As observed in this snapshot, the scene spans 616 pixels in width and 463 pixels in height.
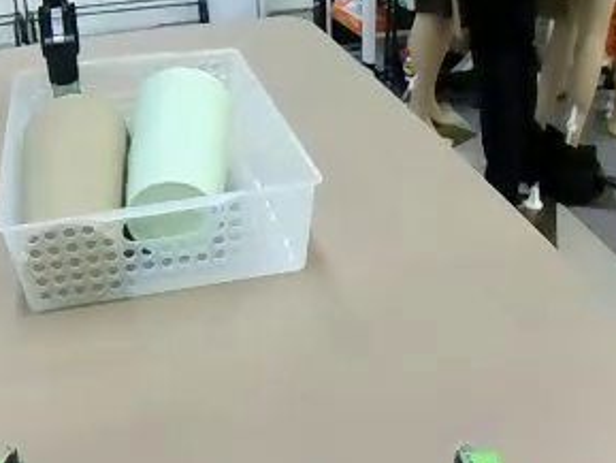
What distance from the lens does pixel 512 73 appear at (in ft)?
6.808

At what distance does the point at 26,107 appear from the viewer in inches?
25.08

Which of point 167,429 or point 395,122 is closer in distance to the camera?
point 167,429

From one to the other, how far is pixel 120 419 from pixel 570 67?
2.190 m

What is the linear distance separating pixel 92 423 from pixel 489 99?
6.282 ft

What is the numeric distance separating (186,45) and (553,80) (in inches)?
66.00

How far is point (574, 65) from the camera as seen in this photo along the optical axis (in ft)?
7.466

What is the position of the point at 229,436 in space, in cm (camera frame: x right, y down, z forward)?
(-4.1, 10.9, 40.1)

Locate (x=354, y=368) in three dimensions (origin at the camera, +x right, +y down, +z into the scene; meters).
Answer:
(0.028, 0.080, 0.451)

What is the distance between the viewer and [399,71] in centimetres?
314.2

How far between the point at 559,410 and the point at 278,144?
0.928 ft

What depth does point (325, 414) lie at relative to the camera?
416mm

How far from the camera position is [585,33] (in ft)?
7.242

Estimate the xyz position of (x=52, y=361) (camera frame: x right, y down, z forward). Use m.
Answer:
(-0.156, 0.080, 0.451)

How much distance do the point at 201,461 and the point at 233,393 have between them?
5.5 cm

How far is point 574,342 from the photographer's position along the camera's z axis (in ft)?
1.537

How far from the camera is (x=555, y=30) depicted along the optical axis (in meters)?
2.296

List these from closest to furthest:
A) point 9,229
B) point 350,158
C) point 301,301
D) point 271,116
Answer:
point 9,229, point 301,301, point 271,116, point 350,158

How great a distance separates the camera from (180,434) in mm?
402

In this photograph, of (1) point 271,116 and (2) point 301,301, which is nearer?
(2) point 301,301

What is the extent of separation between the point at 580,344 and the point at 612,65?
2771mm

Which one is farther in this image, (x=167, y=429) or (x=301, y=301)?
(x=301, y=301)

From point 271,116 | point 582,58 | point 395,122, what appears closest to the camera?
point 271,116
